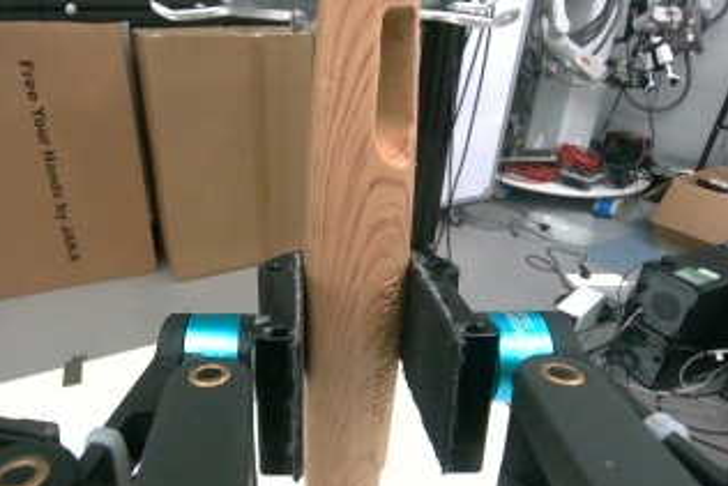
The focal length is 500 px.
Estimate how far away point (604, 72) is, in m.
2.466
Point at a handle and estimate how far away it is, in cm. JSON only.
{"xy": [360, 256], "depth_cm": 9.4}
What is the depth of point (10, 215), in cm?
168.3
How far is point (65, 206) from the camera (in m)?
1.746
